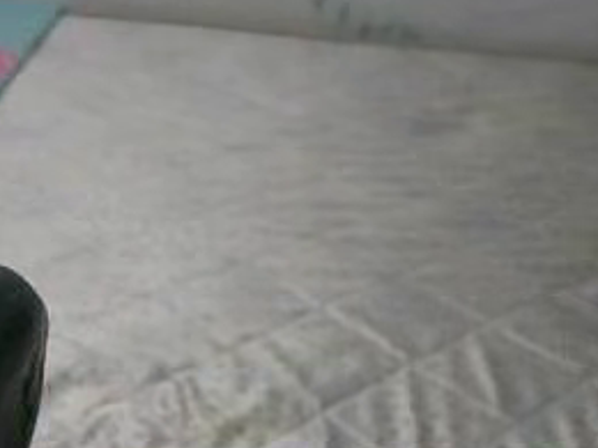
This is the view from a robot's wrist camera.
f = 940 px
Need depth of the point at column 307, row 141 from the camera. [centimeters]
109.6 cm
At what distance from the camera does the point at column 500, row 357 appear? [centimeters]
75.2 cm
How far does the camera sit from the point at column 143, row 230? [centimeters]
88.3 cm
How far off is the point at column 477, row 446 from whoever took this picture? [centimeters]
65.7 cm
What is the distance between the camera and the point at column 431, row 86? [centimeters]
129.1 cm
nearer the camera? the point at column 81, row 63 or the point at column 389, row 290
The point at column 389, row 290
